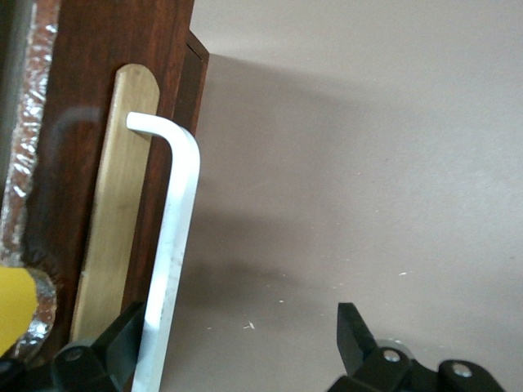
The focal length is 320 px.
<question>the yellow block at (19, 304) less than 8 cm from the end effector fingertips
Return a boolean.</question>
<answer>False</answer>
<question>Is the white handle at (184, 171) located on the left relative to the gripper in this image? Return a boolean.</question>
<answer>True</answer>
